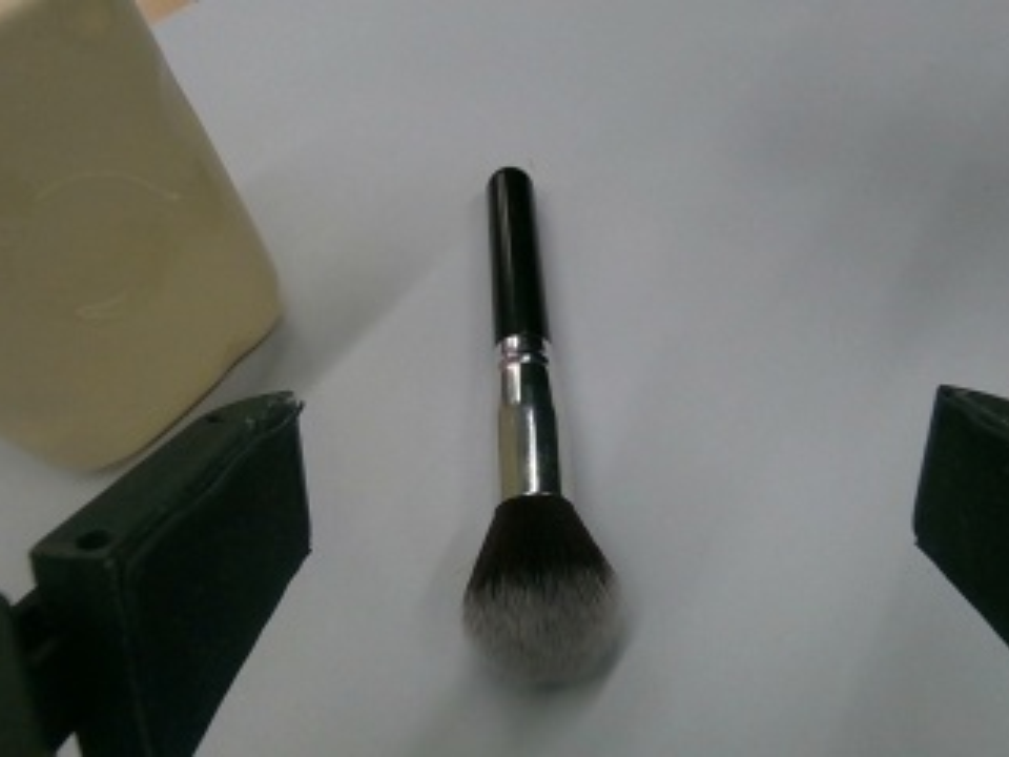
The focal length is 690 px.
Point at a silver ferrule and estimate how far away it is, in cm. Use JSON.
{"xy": [528, 411], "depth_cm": 18.0}
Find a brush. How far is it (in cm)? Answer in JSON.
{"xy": [540, 591], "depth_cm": 14.2}
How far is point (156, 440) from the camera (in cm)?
19.3
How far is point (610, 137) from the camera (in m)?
0.264
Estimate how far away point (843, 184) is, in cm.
24.2
